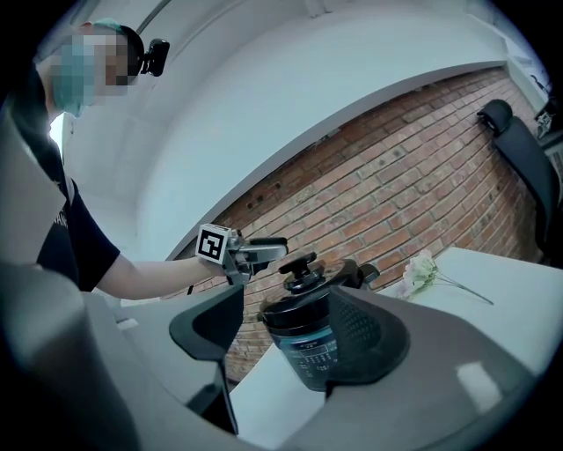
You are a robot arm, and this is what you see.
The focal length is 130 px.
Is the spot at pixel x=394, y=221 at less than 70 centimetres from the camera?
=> Yes.
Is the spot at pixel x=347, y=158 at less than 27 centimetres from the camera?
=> No.
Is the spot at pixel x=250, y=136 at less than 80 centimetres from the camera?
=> Yes.
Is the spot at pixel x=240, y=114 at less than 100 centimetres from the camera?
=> Yes.
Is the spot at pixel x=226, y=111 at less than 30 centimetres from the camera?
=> No.
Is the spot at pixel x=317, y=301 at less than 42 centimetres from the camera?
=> Yes.
